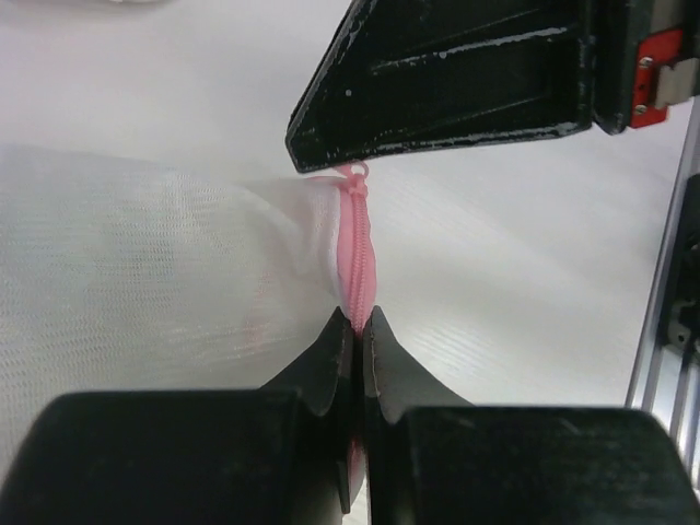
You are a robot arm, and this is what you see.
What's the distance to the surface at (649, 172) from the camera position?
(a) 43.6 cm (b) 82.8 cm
(a) 43.6 cm
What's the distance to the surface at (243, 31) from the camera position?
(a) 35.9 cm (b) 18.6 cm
(a) 35.9 cm
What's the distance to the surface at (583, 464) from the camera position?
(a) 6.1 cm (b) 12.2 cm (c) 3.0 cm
(c) 3.0 cm
